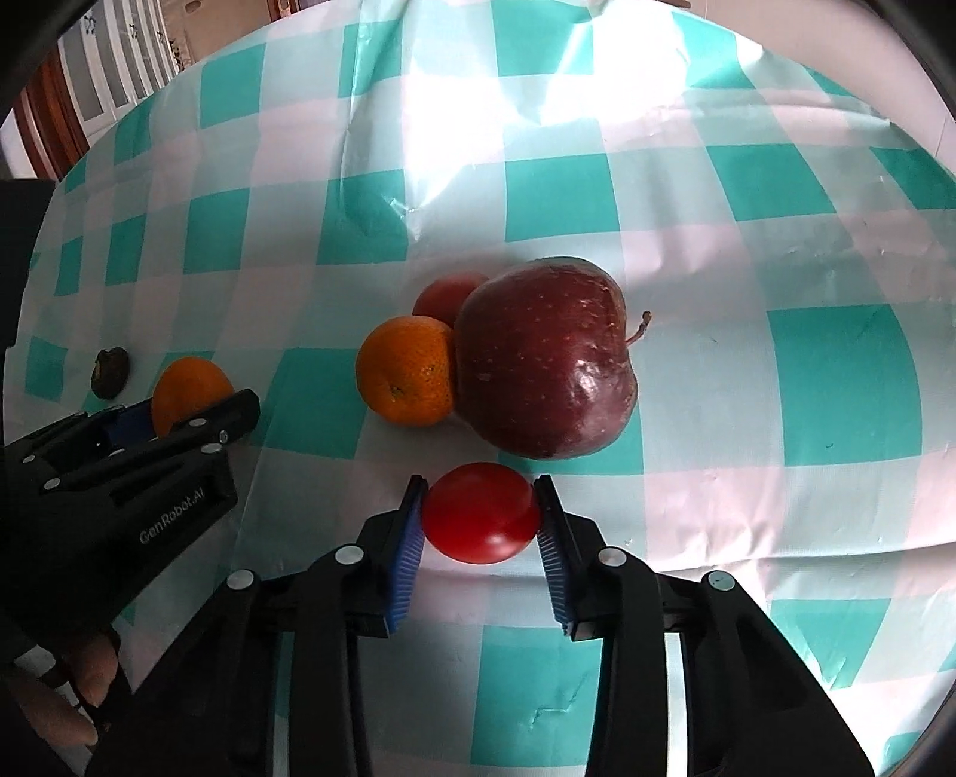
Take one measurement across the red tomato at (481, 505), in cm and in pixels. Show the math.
Physical size ≈ 3.0 cm
Edge pixels: (481, 462), (481, 565)
Size in the image = 565 − 462 = 103 px
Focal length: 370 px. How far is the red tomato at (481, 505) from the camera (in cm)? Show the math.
Distance = focal length × physical size / size in the image = 370 × 3.0 / 103 = 10.8 cm
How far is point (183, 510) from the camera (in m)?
0.067
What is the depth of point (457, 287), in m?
0.142
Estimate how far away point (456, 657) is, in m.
0.097
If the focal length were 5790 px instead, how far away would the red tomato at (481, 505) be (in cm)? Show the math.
Distance = focal length × physical size / size in the image = 5790 × 3.0 / 103 = 168.6 cm
